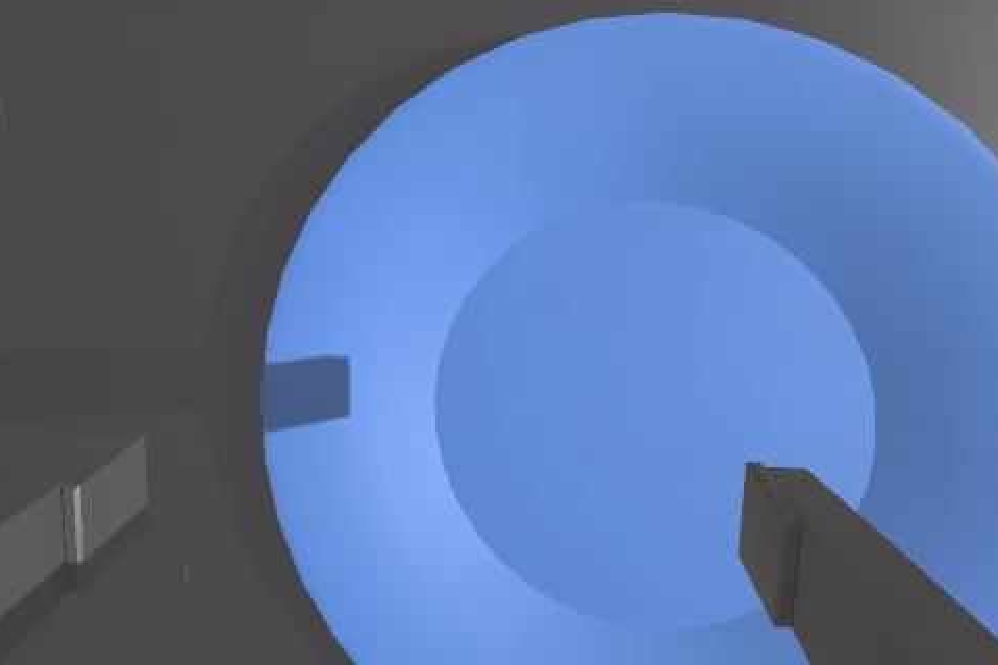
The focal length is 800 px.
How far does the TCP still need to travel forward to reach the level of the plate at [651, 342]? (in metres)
around 0.076 m
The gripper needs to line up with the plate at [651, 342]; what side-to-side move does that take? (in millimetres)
right by 41 mm
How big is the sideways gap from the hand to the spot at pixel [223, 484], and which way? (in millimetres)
left by 72 mm
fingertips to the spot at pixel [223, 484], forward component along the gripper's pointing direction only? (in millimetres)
around 100 mm
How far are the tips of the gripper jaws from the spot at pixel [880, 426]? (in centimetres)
around 11.2 cm
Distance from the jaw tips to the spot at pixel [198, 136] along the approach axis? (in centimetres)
around 10.8 cm
